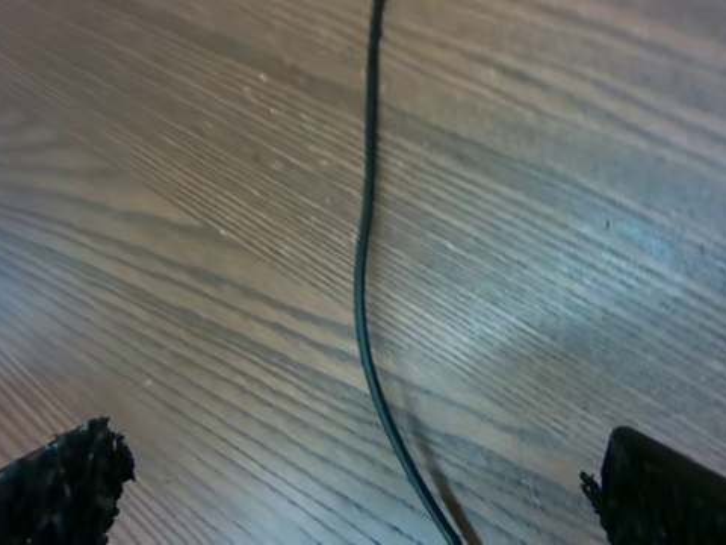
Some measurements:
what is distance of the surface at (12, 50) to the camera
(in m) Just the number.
0.316
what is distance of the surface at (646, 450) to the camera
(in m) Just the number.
0.082
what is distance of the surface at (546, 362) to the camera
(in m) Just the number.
0.185
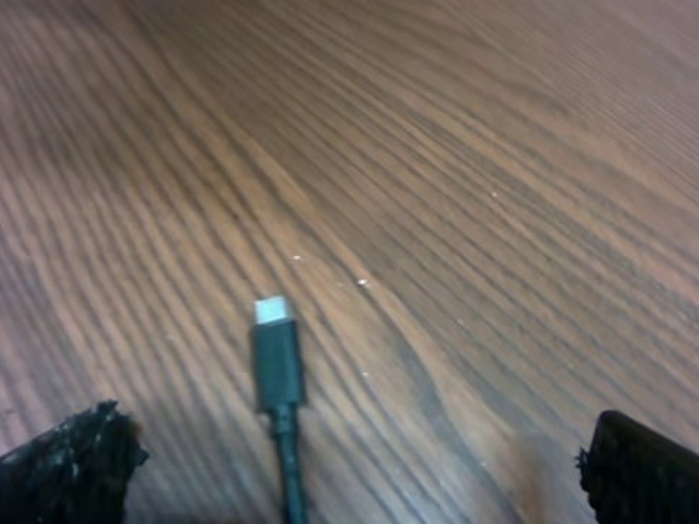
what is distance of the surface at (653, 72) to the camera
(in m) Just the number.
0.217
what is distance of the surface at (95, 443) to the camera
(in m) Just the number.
0.082
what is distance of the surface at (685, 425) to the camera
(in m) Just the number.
0.125
